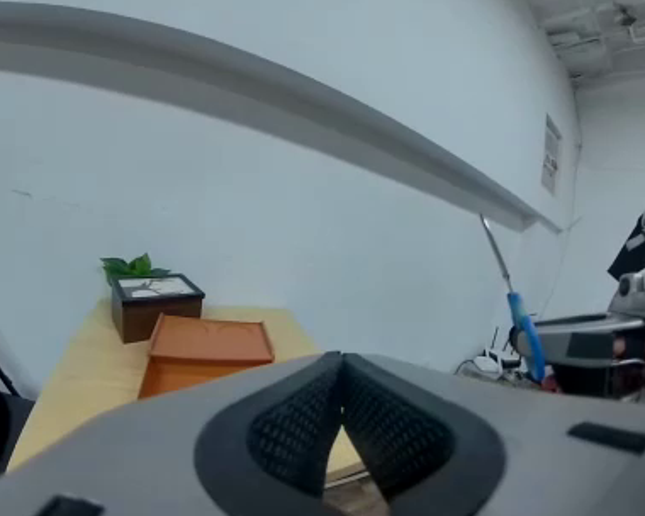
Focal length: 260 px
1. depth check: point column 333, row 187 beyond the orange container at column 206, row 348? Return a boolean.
true
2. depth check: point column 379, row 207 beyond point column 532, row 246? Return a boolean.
false
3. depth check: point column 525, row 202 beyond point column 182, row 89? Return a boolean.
true
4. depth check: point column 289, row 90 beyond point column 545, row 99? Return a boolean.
false
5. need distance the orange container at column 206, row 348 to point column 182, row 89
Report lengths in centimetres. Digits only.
72.2
